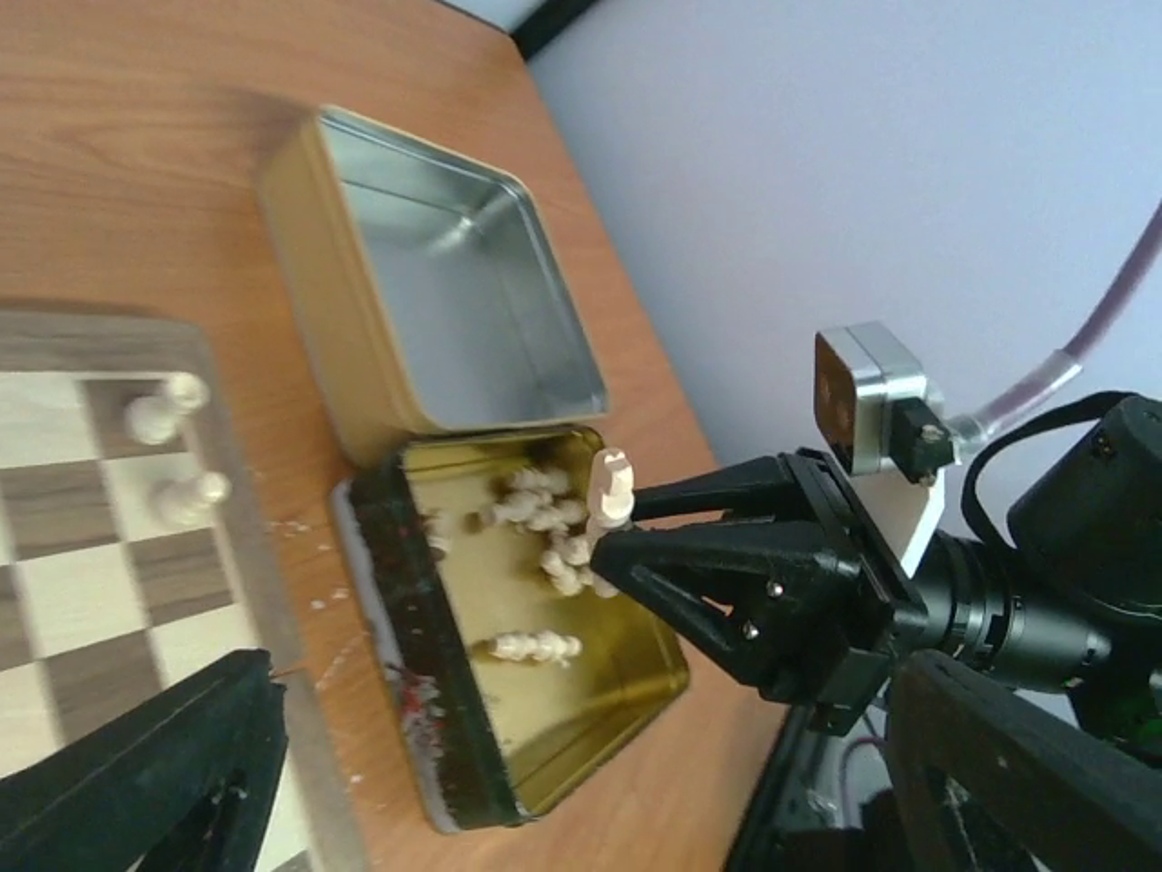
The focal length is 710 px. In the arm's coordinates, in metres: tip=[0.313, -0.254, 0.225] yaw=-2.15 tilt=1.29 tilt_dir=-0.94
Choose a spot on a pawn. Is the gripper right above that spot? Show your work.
Pawn: pixel (184, 504)
Where the gripper would land: (5, 857)
Error right in the picture: about -0.005 m (as if seen from straight overhead; perspective puts the point's pixel right of the landing spot)
Error up in the picture: about 0.099 m
Picture right, in the arm's axes = (cos(yaw), sin(yaw)) = (cos(-2.15), sin(-2.15)) = (-0.547, -0.837)
Picture up, in the arm's axes = (-sin(yaw), cos(yaw)) = (0.837, -0.547)
Move = error right * picture right + error up * picture up = -0.005 * (-0.547, -0.837) + 0.099 * (0.837, -0.547) = (0.086, -0.050) m
Goal = tip + move = (0.313, -0.254) + (0.086, -0.050) = (0.399, -0.304) m
Distance to move = sqrt(0.086^2 + (-0.050)^2) = 0.099 m
Lined up (within 0.02 m)? 0.099 >= 0.02, so no
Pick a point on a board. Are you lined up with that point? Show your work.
Board: pixel (118, 604)
Where the gripper would land: (5, 857)
Error right in the picture: about -0.008 m (as if seen from straight overhead; perspective puts the point's pixel right of the landing spot)
Error up in the picture: about 0.067 m
Picture right, in the arm's axes = (cos(yaw), sin(yaw)) = (cos(-2.15), sin(-2.15)) = (-0.547, -0.837)
Picture up, in the arm's axes = (-sin(yaw), cos(yaw)) = (0.837, -0.547)
Move = error right * picture right + error up * picture up = -0.008 * (-0.547, -0.837) + 0.067 * (0.837, -0.547) = (0.060, -0.030) m
Goal = tip + move = (0.313, -0.254) + (0.060, -0.030) = (0.373, -0.284) m
Distance to move = sqrt(0.060^2 + (-0.030)^2) = 0.067 m
Lined up (within 0.02 m)? 0.067 >= 0.02, so no
